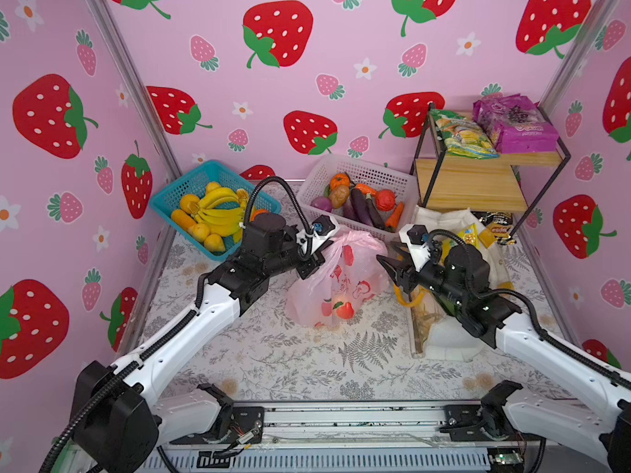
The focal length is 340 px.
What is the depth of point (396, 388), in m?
0.81
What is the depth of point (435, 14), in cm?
85.1
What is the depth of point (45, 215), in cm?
68.0
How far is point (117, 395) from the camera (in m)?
0.40
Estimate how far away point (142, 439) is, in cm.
42.3
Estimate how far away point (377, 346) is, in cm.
87.1
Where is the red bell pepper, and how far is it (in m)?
(385, 199), 1.092 m
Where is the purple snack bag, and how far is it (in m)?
(514, 123), 0.801 m
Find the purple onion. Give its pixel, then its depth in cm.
(323, 203), 111.6 cm
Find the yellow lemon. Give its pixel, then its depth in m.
(212, 242), 1.031 m
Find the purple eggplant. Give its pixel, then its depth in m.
(360, 209), 1.113 m
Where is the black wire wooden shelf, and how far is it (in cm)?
(513, 182), 101.4 cm
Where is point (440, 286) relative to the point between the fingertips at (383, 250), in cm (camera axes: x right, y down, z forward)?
9.5, 6.1, -10.1
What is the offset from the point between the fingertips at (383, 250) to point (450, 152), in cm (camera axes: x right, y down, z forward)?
15.5, -22.4, 0.9
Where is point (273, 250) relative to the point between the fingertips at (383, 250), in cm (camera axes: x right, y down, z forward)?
-22.5, -1.8, -17.0
